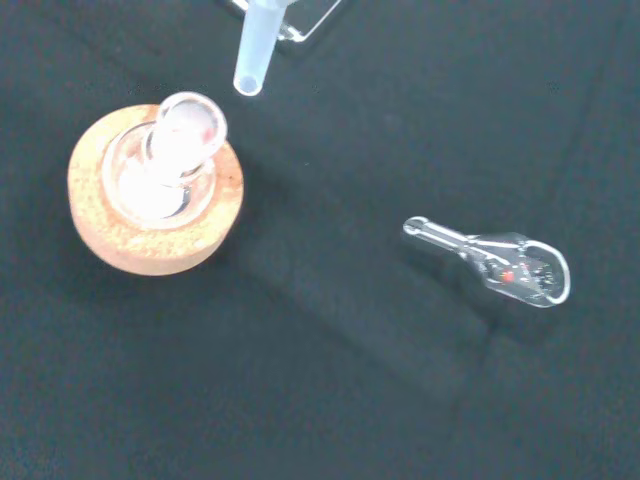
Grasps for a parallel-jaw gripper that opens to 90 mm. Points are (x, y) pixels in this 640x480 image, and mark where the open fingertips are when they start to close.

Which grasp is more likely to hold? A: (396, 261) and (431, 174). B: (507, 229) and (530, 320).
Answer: B

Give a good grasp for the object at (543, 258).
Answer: [[475, 292], [492, 220]]

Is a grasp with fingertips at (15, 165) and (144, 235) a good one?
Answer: No

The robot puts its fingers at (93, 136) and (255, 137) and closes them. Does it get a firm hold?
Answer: Yes

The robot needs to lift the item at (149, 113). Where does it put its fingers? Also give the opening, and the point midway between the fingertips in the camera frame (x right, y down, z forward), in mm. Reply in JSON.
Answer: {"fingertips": [[114, 106], [248, 188]], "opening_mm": 64, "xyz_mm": [-59, -39, 259]}

